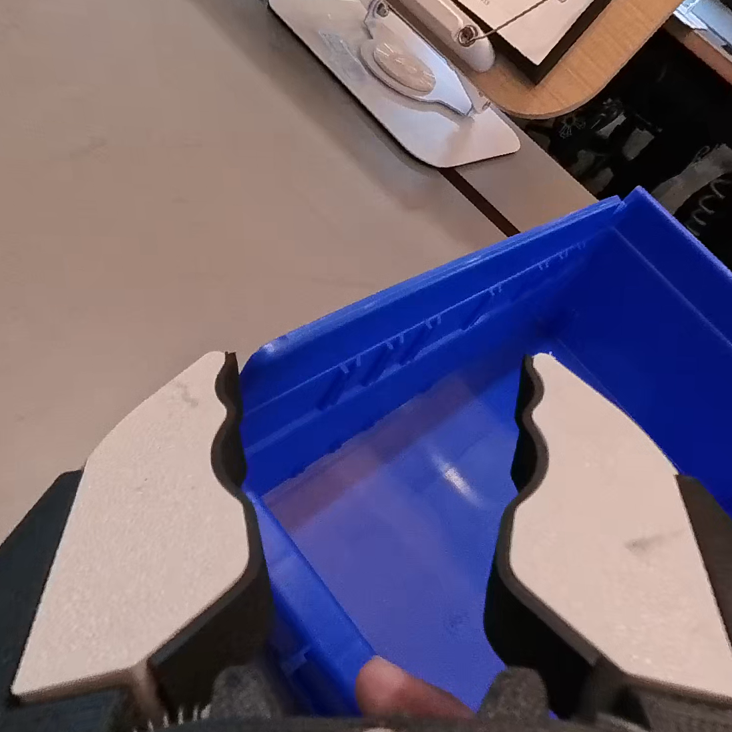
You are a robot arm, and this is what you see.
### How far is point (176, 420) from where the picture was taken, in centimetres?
10.1 cm

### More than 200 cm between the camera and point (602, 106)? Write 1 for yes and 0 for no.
0

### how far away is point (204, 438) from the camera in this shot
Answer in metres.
0.096 m

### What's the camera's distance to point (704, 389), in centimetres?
32.0 cm

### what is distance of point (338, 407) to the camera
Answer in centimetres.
20.6 cm

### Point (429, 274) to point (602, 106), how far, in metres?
1.788 m

